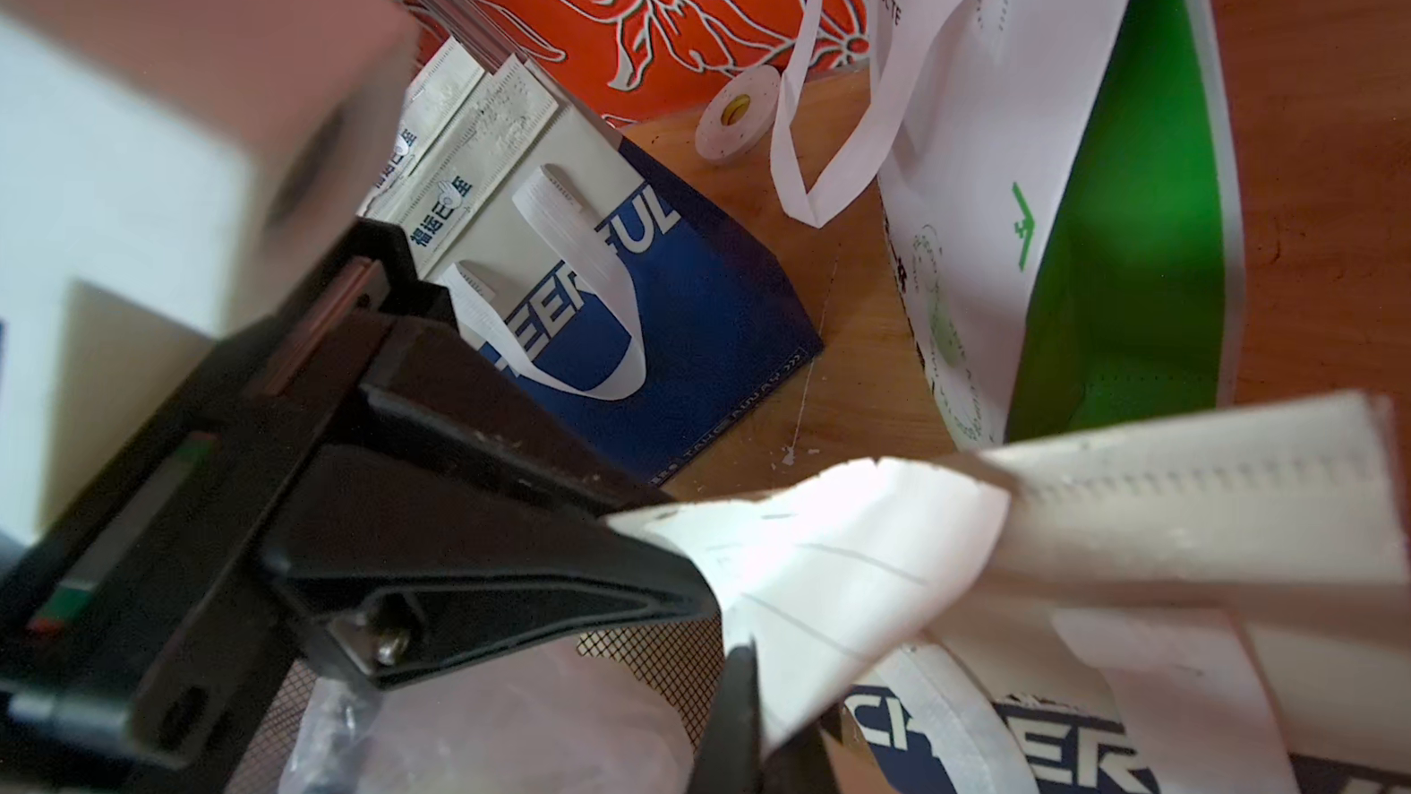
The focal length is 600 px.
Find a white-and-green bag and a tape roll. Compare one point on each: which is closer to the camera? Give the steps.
White-and-green bag: at (1040, 135), depth ≈ 15.9 cm
Tape roll: at (736, 120), depth ≈ 67.7 cm
Depths: 15.9 < 67.7
Closer to the camera: white-and-green bag
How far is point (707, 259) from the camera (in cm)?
38.1
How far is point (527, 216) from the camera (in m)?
0.348
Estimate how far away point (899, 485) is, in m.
0.075
